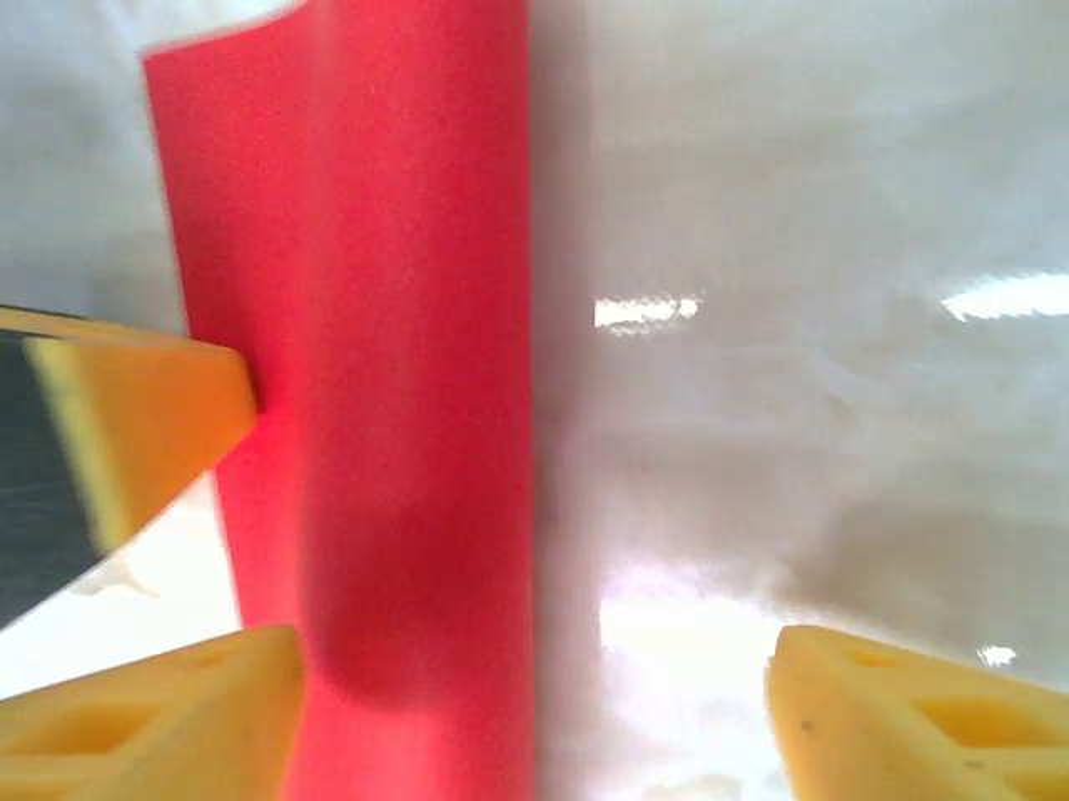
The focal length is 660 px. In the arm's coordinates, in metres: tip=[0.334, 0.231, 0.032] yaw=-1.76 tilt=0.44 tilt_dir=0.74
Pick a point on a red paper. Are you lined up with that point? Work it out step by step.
Red paper: at (386, 418)
Where the gripper would land: (587, 583)
Gap right in the image ≈ -0.022 m
Gap up in the image ≈ 0.034 m
Image right, in the arm's axes = (cos(yaw), sin(yaw)) = (cos(-1.76), sin(-1.76)) = (-0.188, -0.982)
Image up, in the arm's axes = (-sin(yaw), cos(yaw)) = (0.982, -0.188)
Move = gap right * image right + gap up * image up = -0.022 * (-0.188, -0.982) + 0.034 * (0.982, -0.188) = (0.038, 0.015) m
New position = tip + move = (0.334, 0.231) + (0.038, 0.015) = (0.372, 0.246) m
Length of the move = sqrt(0.038^2 + 0.015^2) = 0.041 m
Lined up (within 0.02 m)? 0.041 >= 0.02, so no
